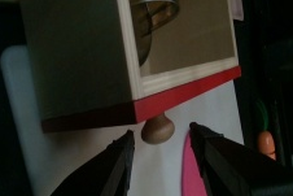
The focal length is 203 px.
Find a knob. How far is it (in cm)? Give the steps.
Pixel: (157, 130)
Opposite edges: (141, 138), (172, 122)
Size in pixels = sqrt((172 - 141)**2 + (138 - 122)**2) = 35 px
Actual size ~ 2.1 cm
Distance = focal length * actual size / size in pixels = 203 * 2.1 / 35 = 12.2 cm
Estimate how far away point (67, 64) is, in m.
0.088
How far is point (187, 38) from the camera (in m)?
0.171
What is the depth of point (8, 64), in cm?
11.4
